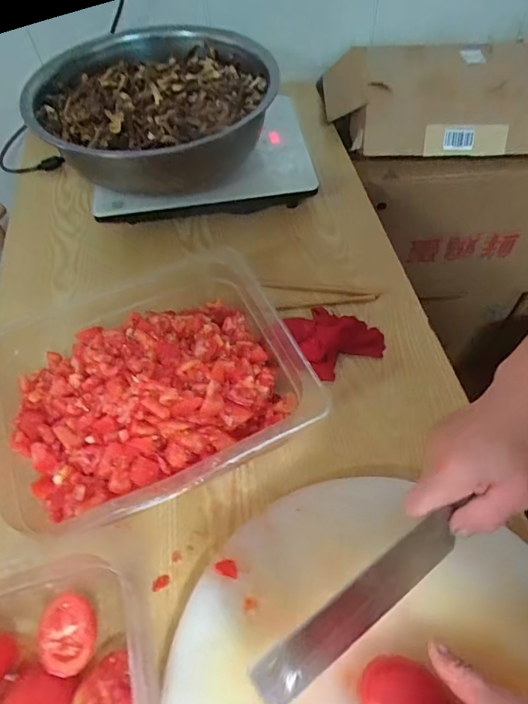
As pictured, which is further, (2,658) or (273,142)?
(273,142)

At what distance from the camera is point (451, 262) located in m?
1.019

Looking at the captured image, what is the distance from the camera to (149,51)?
743 mm

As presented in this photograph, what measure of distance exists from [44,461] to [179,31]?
0.694 meters

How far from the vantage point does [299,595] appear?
0.417 metres

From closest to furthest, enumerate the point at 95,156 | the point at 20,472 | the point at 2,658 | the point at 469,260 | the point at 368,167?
the point at 2,658 → the point at 20,472 → the point at 95,156 → the point at 368,167 → the point at 469,260

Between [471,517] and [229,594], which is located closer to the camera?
[471,517]

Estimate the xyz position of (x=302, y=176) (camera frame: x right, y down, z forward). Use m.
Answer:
(0.063, -0.288, 0.744)

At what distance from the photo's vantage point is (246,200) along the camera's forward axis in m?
0.701

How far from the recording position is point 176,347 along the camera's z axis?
49.2 cm

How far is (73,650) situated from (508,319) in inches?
47.21

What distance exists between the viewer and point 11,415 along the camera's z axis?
51.7 centimetres

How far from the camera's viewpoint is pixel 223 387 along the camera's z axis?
18.31 inches

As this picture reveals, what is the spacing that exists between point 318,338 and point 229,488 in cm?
20.1

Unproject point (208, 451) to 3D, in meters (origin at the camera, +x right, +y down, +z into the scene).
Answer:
(-0.055, 0.098, 0.449)

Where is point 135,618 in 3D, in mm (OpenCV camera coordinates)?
(-119, 247, 423)

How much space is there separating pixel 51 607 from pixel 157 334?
0.275m

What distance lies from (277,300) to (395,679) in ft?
1.437

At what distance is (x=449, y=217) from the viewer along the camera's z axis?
2.970 ft

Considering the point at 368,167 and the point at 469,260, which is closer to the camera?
the point at 368,167

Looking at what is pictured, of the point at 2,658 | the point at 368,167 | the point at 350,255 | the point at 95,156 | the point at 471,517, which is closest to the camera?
the point at 471,517

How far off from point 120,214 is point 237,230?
0.586ft

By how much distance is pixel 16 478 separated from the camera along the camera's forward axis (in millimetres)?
446
